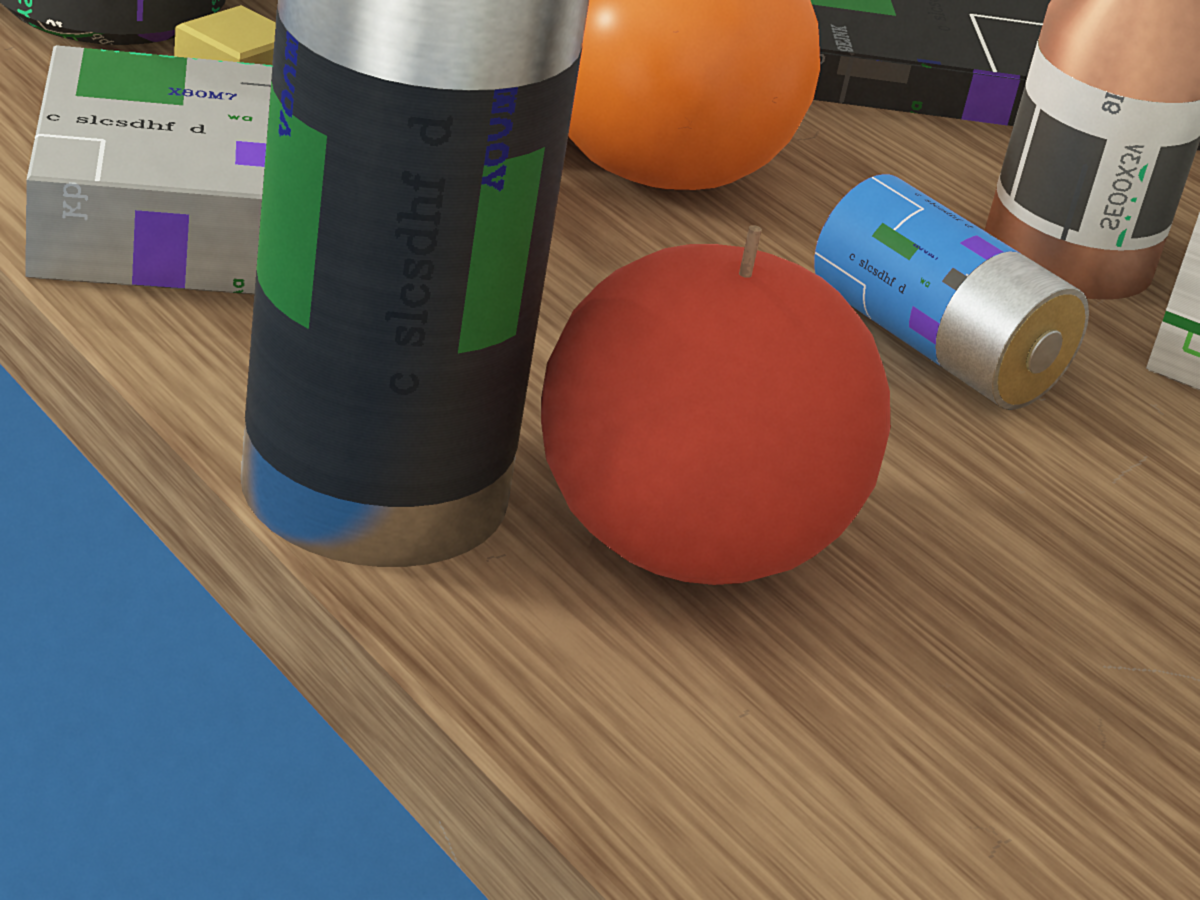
Measured from the camera, pixel column 75, row 742 sits behind pixel column 483, row 290 by 108.4cm.
The battery at column 952, row 291 lies at roughly 52.3cm from the camera.
The estimated depth of pixel column 835, row 129 from the camera is 64.9cm.
Pixel column 157, row 276 appears at a camera distance of 51.6cm.
Pixel column 598, row 432 appears at a camera distance of 42.4cm.
The vector from the battery at column 952, row 291 to pixel column 893, row 295 has a length of 1.7cm.
The range from the camera to pixel column 167, row 41 is 62.8cm.
The range from the camera to pixel column 893, row 295 is 53.4cm.
